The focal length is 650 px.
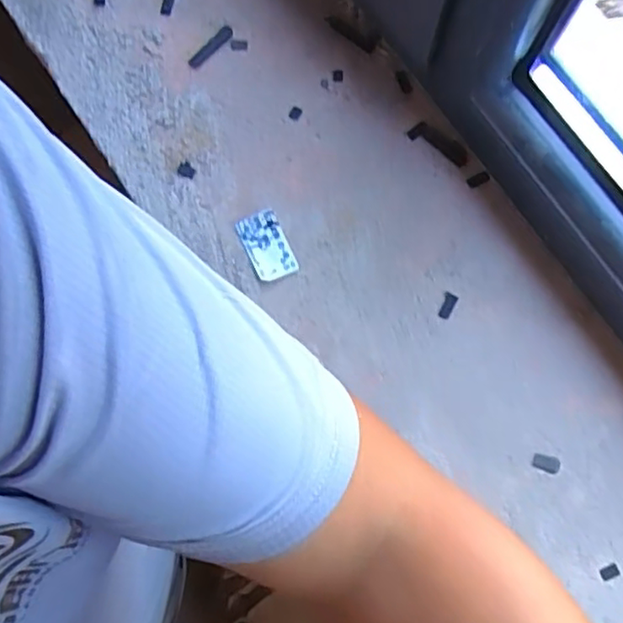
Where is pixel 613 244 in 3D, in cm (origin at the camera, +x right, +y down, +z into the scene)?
(19.2, -4.3, 40.8)

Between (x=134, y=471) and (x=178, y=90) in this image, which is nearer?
(x=134, y=471)

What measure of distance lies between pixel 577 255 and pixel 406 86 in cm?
18.6

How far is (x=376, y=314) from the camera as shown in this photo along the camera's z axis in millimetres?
463

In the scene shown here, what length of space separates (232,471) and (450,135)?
351 millimetres

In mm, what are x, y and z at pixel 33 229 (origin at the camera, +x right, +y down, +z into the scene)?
(-75, -22, 175)

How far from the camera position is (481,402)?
44.9 centimetres

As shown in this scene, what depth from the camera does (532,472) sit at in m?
0.438

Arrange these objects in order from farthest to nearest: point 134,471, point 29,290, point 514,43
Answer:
1. point 514,43
2. point 134,471
3. point 29,290

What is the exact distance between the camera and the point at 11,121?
0.184 m

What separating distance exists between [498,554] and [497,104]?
0.284 meters

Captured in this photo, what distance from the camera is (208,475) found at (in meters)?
0.212

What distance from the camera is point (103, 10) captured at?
508mm

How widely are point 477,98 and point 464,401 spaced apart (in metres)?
0.207

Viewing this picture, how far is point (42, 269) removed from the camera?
0.175 m

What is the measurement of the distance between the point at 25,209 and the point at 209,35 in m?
0.382

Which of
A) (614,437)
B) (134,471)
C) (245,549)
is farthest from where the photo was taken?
(614,437)

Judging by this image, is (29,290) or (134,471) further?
(134,471)

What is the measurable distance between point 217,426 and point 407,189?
0.309 m

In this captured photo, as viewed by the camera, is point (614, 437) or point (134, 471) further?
point (614, 437)

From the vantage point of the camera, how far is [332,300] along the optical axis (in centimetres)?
46.7

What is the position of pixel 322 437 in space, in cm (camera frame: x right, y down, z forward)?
(0.4, 4.7, 24.7)

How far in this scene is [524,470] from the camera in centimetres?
43.9
